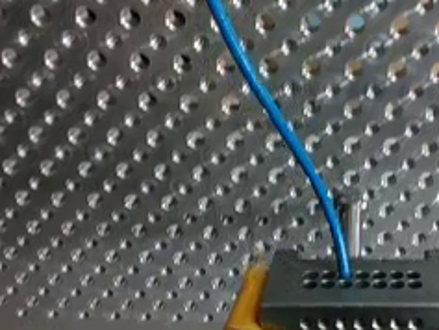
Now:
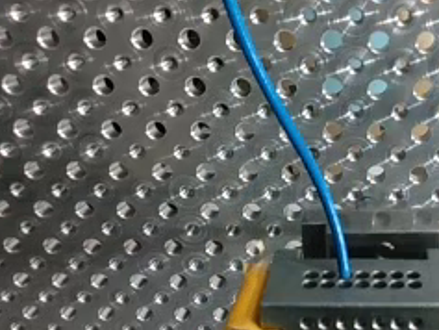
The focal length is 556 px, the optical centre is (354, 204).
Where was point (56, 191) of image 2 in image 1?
[70, 185]
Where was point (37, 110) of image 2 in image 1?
[48, 120]
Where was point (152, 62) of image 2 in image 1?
[149, 83]
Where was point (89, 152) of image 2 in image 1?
[97, 155]
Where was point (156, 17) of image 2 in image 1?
[151, 45]
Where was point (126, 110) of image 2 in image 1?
[128, 121]
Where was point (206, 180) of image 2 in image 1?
[202, 179]
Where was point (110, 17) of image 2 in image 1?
[108, 44]
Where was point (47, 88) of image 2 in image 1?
[55, 102]
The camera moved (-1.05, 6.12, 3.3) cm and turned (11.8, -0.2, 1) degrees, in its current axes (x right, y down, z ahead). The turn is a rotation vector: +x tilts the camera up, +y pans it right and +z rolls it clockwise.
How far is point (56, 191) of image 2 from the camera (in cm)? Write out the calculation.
In image 1: (70, 185)
Lens distortion: small
Corrected for the turn = (70, 185) rotated by (-11.8, 0.2, -1) degrees = (69, 305)
Parallax in y = 305 - 191 = 114 px
Pixels from centre = 305 - 204 = 101 px
Depth = (focal length * move down - pixels from centre * move ahead) / parallax = (556 * 6.12 - 101 * 3.3) / 114 = (3402.72 - 333.3) / 114 = 3069.42 / 114 = 26.9 cm
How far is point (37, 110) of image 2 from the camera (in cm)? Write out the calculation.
In image 1: (48, 120)
Lens distortion: small
Corrected for the turn = (48, 120) rotated by (-11.8, 0.2, -1) degrees = (53, 240)
Parallax in y = 240 - 110 = 130 px
Pixels from centre = 240 - 204 = 36 px
Depth = (focal length * move down - pixels from centre * move ahead) / parallax = (556 * 6.12 - 36 * 3.3) / 130 = (3402.72 - 118.8) / 130 = 3283.92 / 130 = 25.3 cm
